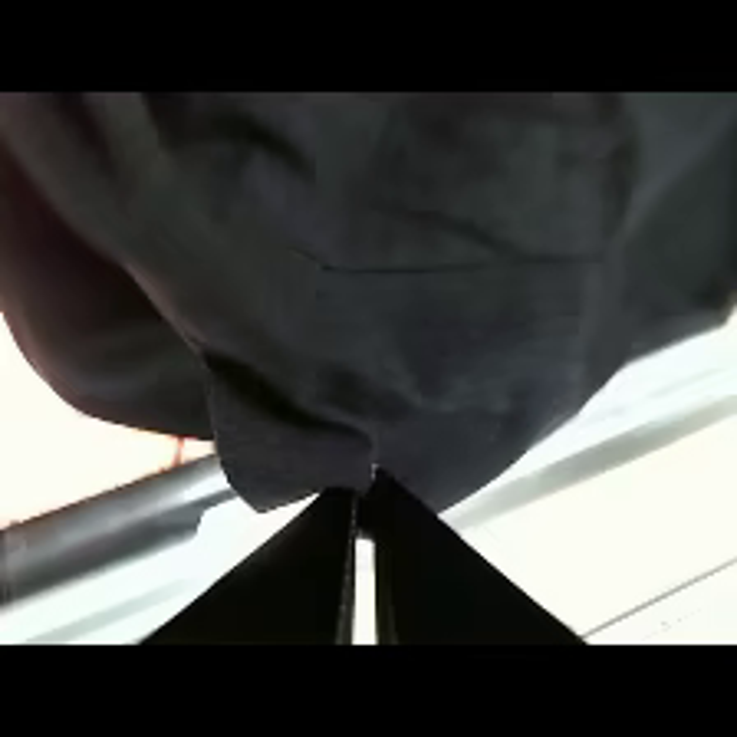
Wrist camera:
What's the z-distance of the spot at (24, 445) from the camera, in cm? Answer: Approximately 26 cm.
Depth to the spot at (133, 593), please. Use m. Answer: Approximately 0.29 m.
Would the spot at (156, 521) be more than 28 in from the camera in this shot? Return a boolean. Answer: False
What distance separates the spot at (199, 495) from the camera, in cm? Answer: Approximately 29 cm.
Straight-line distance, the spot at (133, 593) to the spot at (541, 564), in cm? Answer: Approximately 18 cm.
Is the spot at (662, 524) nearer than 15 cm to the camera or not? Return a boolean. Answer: False
